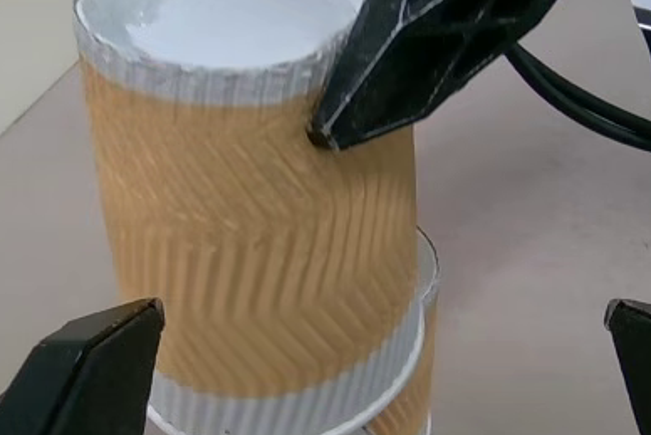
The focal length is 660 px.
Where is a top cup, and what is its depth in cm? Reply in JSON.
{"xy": [272, 244], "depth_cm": 10.7}
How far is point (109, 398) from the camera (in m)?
0.079
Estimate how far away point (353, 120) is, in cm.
9.2
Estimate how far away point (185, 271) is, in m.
0.111
